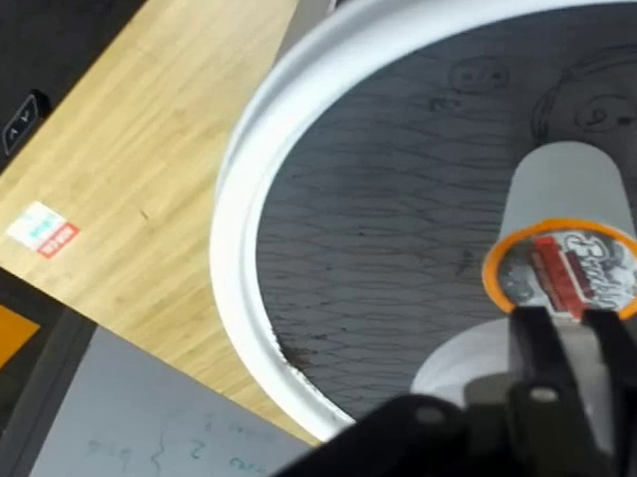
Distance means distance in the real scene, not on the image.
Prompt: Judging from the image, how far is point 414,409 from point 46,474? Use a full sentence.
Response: Taking depth into account, point 414,409 and point 46,474 are 45.3 inches apart.

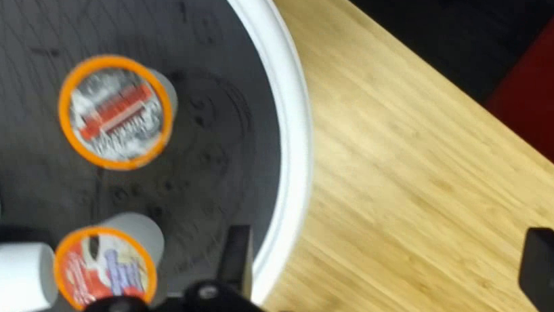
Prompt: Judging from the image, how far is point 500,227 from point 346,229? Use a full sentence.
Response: Taking depth into account, point 500,227 and point 346,229 are 6.0 inches apart.

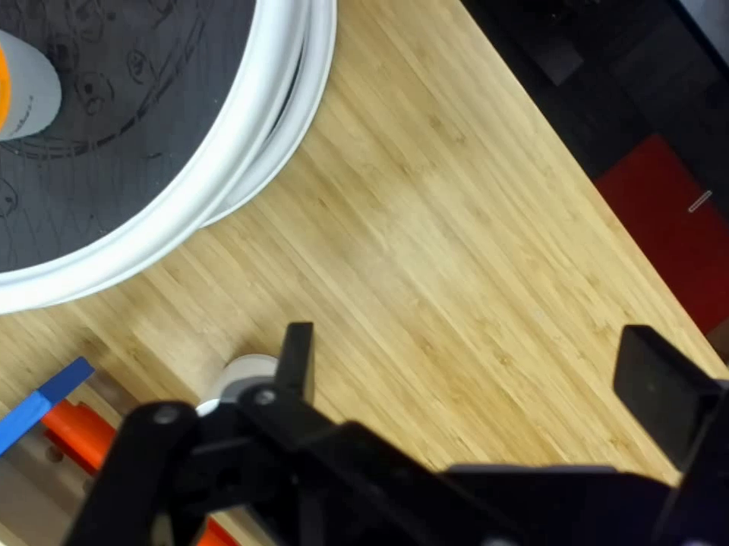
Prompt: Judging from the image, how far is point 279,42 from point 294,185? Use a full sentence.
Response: Taking depth into account, point 279,42 and point 294,185 are 8.0 inches apart.

